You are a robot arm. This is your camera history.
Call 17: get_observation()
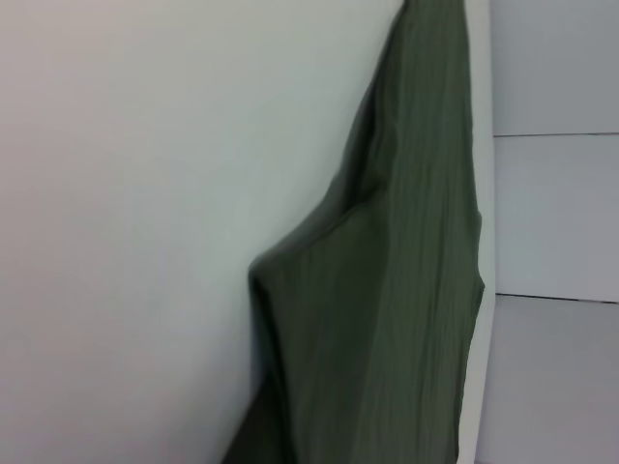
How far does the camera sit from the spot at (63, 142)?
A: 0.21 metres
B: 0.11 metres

B

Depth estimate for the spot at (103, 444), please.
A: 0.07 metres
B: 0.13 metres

B

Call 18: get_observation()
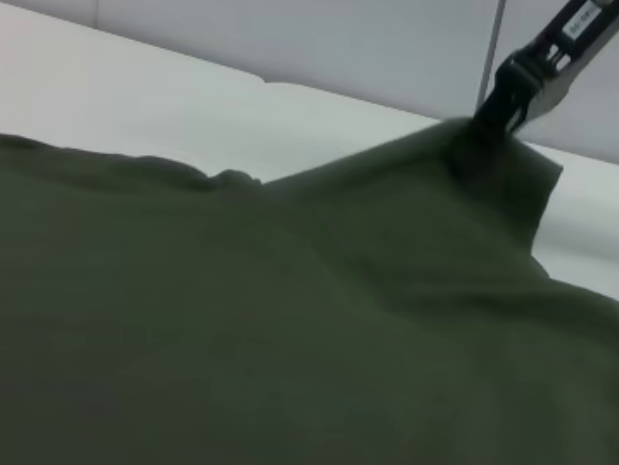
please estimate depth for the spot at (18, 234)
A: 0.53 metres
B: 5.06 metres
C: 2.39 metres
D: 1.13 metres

A

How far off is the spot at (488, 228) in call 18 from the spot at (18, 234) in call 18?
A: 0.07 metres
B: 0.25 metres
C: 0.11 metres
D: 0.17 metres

B

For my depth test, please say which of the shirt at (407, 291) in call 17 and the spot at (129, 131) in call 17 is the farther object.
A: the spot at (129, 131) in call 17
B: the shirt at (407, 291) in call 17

B

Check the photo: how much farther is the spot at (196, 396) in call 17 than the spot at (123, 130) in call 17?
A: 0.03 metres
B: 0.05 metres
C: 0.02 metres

A

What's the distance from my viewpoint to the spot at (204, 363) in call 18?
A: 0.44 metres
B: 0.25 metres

A

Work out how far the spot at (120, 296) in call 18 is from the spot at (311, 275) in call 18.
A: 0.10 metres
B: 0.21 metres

A

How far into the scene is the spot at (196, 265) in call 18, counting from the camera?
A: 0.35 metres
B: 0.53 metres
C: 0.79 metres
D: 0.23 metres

B

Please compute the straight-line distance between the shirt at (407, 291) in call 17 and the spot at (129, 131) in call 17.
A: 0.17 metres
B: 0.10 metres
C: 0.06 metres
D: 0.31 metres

D

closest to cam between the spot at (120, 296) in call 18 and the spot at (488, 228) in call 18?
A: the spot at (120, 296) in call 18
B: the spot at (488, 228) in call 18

A

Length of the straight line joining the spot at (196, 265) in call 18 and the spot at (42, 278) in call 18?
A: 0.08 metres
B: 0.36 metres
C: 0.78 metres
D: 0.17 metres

A

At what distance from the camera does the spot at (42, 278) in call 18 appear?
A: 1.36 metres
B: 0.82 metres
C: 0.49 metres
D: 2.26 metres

C

